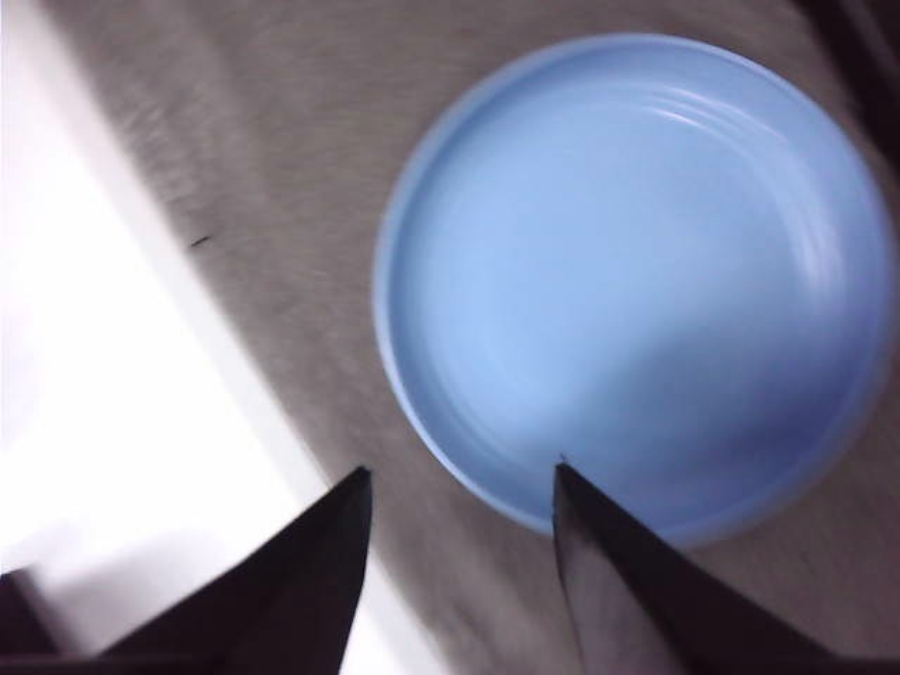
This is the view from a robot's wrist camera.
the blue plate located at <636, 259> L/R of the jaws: right
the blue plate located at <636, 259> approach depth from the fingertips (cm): 15.0
